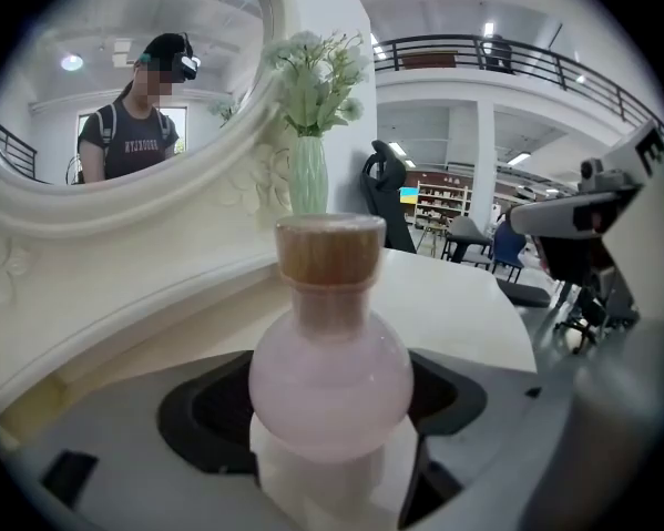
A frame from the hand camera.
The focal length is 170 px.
[request] Looking at this photo, what's the depth of the spot at (246, 266) in m? No need to be exact.
[reply] 0.14
[request] Looking at this photo, what's the depth of the spot at (306, 170) in m? No need to be exact.
[reply] 0.21
[request] Looking at this photo, what's the depth of the spot at (406, 277) in m? No need to be exact.
[reply] 0.31
